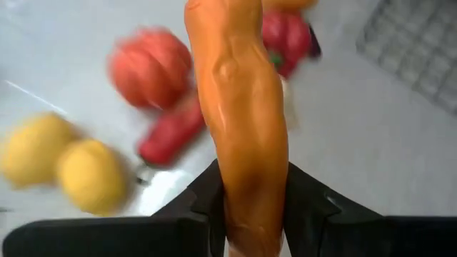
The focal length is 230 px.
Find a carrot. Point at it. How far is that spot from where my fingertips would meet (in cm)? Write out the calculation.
Where the fingertips would meet: pixel (252, 171), depth ≈ 11.0 cm
Carrot: pixel (238, 82), depth ≈ 7.8 cm
Ahead = object depth - fingertip depth = 7.8 - 11.0 = -3.2 cm
Right of the fingertips ≈ -0.7 cm
Down from the fingertips ≈ -3.5 cm
Total distance = √(ahead² + right² + down²) = √((-3.2)² + (-0.7)² + (-3.5)²) = 4.8 cm
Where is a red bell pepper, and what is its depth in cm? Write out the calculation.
Pixel: (180, 124)
Edge pixels: (159, 118), (187, 142)
Apparent size = √((187 - 159)² + (142 - 118)²) = 37 px
True size ≈ 3.7 cm
Distance = focal length × true size / apparent size = 230 × 3.7 / 37 = 23.0 cm
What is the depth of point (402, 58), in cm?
31.0
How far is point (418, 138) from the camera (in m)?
0.277
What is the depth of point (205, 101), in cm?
8.0
